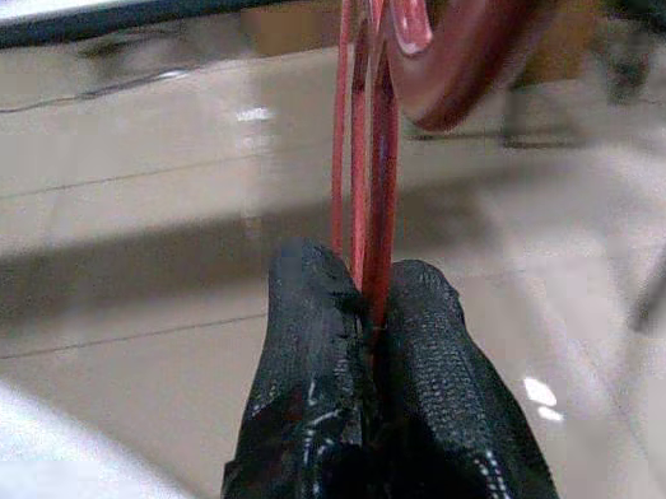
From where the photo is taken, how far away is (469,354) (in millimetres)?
67

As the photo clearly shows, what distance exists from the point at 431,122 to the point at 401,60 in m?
0.01

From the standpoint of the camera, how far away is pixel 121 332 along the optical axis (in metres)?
0.99

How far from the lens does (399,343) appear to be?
0.07 m

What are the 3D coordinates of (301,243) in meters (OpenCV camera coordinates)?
(-0.005, -0.001, 0.086)

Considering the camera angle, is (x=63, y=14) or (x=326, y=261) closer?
(x=326, y=261)

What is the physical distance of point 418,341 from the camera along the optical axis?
67 mm

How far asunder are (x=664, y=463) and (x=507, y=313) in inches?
12.00

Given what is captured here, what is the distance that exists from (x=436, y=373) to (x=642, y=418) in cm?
89.5

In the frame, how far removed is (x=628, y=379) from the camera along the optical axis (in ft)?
2.73

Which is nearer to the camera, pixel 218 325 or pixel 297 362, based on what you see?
pixel 297 362

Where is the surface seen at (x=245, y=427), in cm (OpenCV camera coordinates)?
(-1.1, 2.1, 6.2)

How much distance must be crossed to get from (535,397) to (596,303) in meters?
0.22

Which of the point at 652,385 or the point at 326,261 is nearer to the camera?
the point at 326,261

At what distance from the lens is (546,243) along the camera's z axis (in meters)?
1.01

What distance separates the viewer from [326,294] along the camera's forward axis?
2.87 inches

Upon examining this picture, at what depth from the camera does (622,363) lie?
2.786 ft

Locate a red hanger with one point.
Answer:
(361, 122)
